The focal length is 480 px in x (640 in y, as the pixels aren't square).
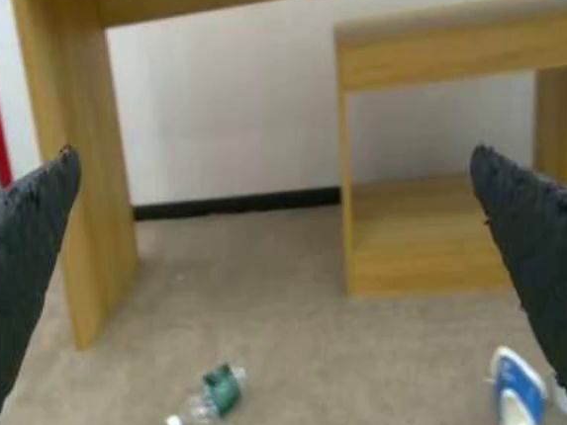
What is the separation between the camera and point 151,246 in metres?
1.564

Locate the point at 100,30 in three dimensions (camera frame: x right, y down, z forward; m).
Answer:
(-0.521, -0.389, 1.286)

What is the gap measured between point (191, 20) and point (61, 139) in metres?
0.660

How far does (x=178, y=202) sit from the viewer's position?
5.671ft

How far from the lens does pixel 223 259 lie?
4.771 ft

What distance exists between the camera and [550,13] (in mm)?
1060

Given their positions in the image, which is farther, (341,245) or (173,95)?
(173,95)

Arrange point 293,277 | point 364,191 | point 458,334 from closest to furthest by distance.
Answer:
point 458,334, point 293,277, point 364,191

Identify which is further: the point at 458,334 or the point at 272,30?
the point at 272,30

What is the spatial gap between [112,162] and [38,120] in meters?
0.344

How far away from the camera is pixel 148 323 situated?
1.217 metres

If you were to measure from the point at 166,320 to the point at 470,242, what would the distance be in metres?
0.772

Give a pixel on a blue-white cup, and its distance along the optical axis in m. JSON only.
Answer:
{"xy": [518, 405], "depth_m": 0.848}

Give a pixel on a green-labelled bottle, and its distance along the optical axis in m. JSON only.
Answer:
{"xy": [214, 395], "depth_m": 0.932}

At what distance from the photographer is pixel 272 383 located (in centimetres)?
100.9

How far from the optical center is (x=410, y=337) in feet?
3.554

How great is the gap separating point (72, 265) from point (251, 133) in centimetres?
73.7

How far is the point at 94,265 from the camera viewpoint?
121.3cm

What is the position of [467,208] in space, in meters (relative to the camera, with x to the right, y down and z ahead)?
(0.493, -0.012, 1.337)
